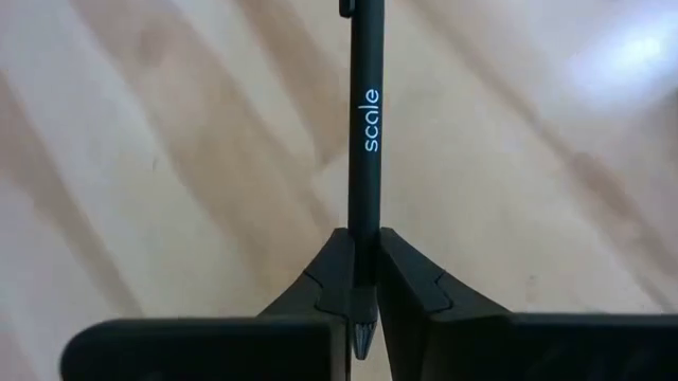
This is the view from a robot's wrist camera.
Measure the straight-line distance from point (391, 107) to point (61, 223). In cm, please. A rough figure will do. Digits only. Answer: 16
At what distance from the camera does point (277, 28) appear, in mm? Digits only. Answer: 168
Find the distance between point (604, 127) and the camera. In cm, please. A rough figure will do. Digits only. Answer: 16
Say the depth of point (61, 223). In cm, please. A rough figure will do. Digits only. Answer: 15
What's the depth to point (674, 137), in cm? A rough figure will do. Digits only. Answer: 16
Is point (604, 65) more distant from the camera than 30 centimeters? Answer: No.
